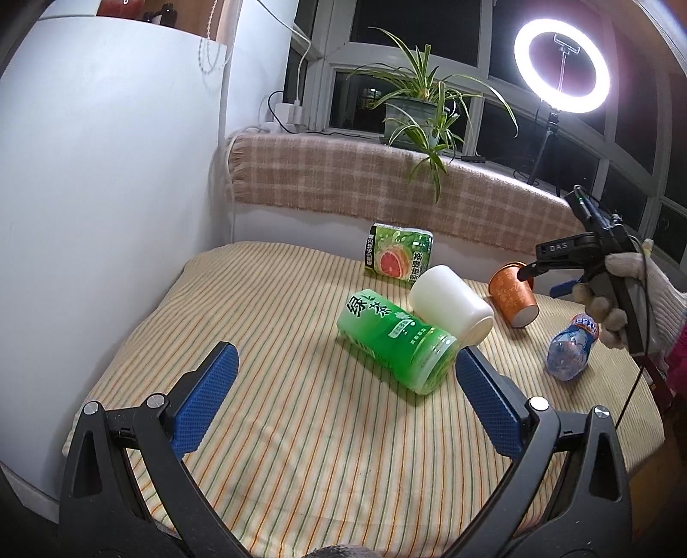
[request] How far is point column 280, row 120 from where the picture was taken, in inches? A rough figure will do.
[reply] 23 in
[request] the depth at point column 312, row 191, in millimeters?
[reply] 459 mm
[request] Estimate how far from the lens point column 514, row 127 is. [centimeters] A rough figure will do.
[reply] 94 cm
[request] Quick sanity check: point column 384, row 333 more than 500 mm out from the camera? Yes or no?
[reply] no
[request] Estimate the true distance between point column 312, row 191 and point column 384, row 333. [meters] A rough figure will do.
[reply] 0.31 m
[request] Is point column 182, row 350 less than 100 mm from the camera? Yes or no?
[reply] no
